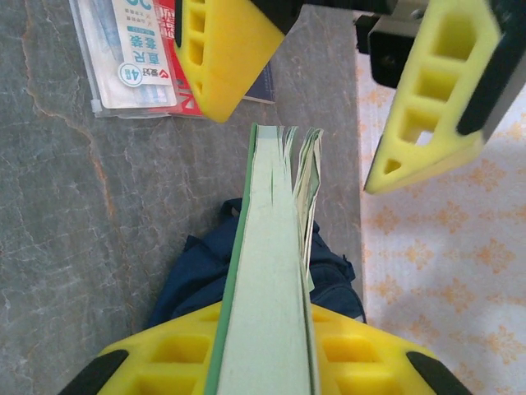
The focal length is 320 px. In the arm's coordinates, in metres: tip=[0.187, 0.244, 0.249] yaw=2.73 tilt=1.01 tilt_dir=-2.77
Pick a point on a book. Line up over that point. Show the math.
Book: at (267, 271)
Where the gripper would land: (40, 279)
Error right in the image ≈ -0.021 m (as if seen from straight overhead; perspective puts the point's pixel right of the landing spot)
Error up in the image ≈ 0.013 m
Image right, in the arm's axes = (cos(yaw), sin(yaw)) = (cos(2.73), sin(2.73)) = (-0.916, 0.400)
Image up, in the arm's axes = (-sin(yaw), cos(yaw)) = (-0.400, -0.916)
Move = error right × image right + error up × image up = -0.021 × (-0.916, 0.400) + 0.013 × (-0.400, -0.916) = (0.014, -0.020) m
New position = tip + move = (0.187, 0.244) + (0.014, -0.020) = (0.201, 0.224) m
Distance to move = √(0.014² + (-0.020)²) = 0.024 m
Lined up before the move (within 0.02 m)? 0.024 ≥ 0.02, so no
